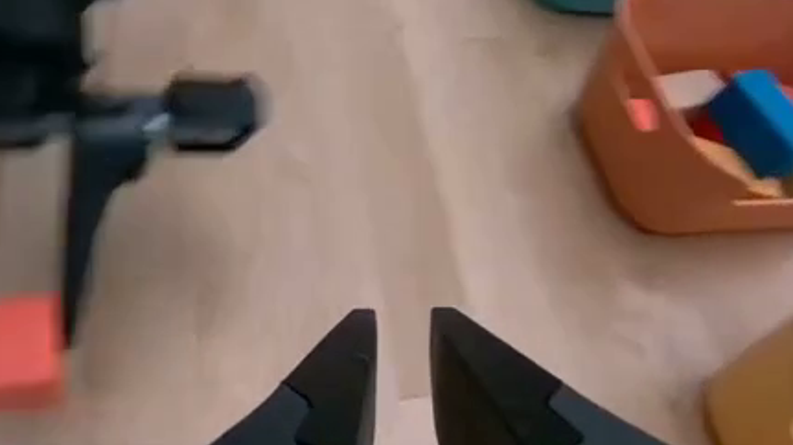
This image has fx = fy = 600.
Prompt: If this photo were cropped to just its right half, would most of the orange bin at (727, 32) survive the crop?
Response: yes

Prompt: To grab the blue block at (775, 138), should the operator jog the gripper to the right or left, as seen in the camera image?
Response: right

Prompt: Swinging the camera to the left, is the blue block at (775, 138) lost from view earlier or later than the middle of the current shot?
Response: earlier

